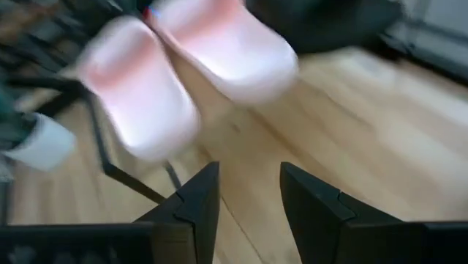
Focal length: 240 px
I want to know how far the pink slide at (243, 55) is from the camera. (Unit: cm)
23.3 centimetres
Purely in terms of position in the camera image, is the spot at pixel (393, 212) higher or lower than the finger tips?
lower
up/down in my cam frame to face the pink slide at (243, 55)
up
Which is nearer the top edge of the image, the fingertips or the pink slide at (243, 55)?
the pink slide at (243, 55)
